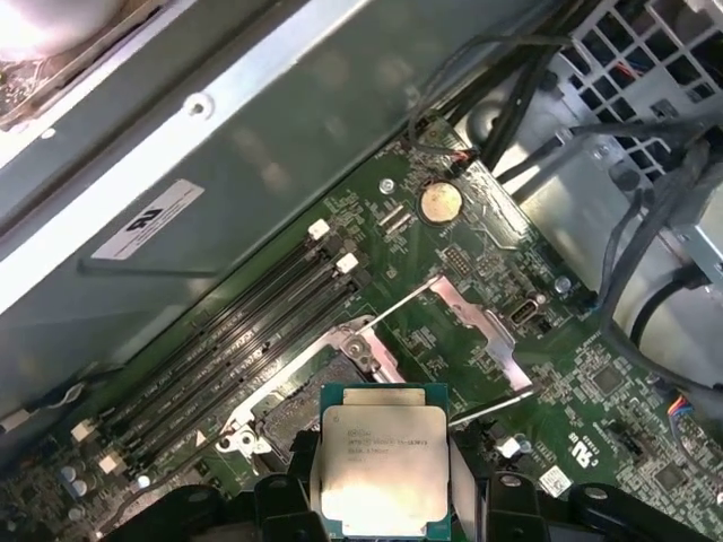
Is the surface at (120, 213) nearer the camera than the surface at (654, 260), or is it the reverse? Return JSON.
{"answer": "surface at (120, 213)"}
The surface at (356, 158) and the surface at (182, 210): which one is nearer to the camera? Return JSON.
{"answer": "surface at (182, 210)"}
Determine whether the surface at (383, 215) is located at a distance greater than 0.1 metres from the camera. Return JSON.
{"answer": true}
Tell me how far it is between the surface at (120, 213) and the surface at (182, 210). Use m. Return JSON.
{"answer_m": 0.047}
